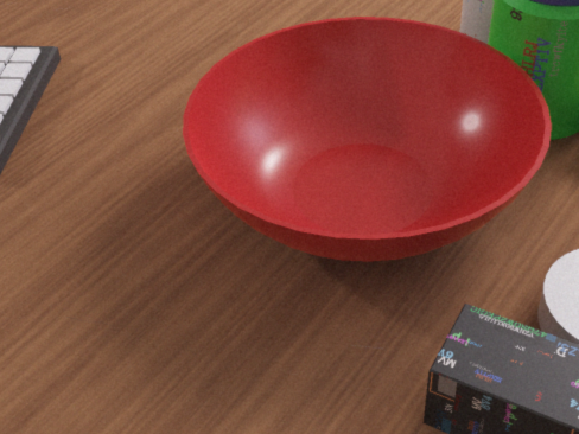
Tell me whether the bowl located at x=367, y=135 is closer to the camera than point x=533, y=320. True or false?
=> False.
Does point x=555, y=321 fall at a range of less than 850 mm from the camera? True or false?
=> True.
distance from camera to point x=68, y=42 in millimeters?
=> 640
